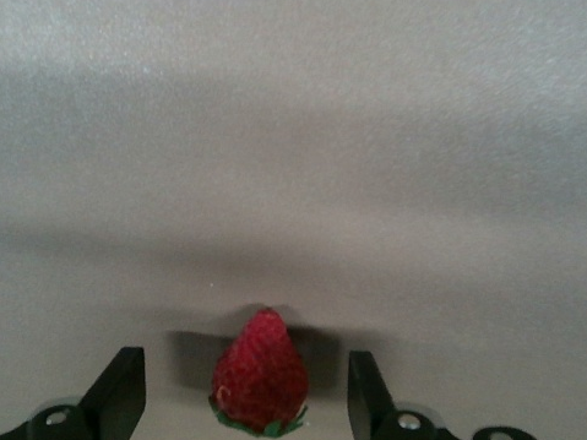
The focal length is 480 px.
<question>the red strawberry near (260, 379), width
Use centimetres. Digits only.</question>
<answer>2.8</answer>
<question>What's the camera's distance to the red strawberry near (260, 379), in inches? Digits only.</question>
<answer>5.6</answer>
